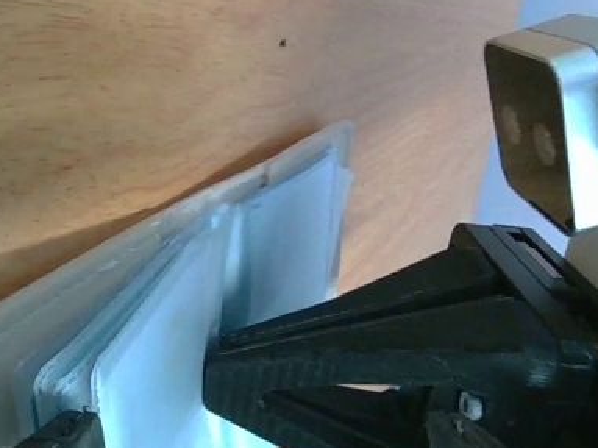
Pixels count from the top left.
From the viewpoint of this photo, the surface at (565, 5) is 24 in away.
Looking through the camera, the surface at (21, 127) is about 4 in away.
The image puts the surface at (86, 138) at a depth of 4 in.
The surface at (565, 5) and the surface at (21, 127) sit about 25 in from each other.
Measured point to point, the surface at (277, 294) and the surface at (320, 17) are 3 in apart.
